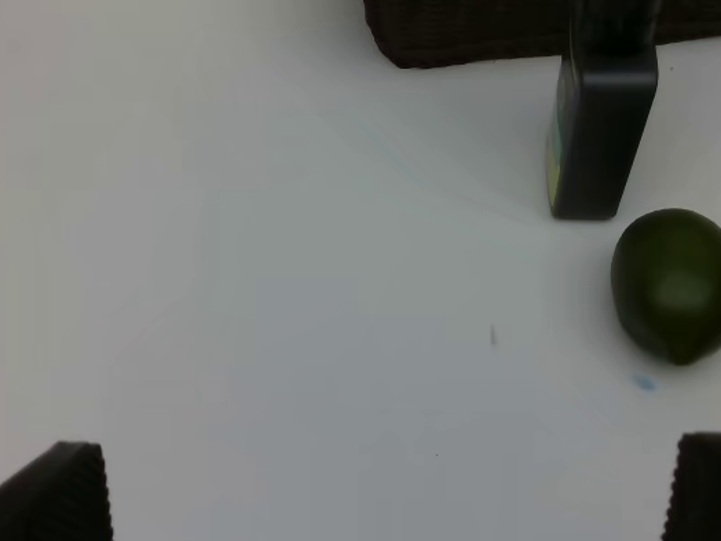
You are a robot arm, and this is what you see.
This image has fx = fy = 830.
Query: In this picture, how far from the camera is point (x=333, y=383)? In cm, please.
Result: Approximately 39.7 centimeters.
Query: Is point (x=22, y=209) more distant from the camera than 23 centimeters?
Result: yes
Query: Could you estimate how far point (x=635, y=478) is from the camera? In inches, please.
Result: About 14.4 inches.
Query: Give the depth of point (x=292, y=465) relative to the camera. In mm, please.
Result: Depth: 375 millimeters.
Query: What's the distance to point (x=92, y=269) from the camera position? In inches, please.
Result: Point (x=92, y=269) sits about 17.4 inches away.
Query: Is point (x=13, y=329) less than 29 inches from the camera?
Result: yes
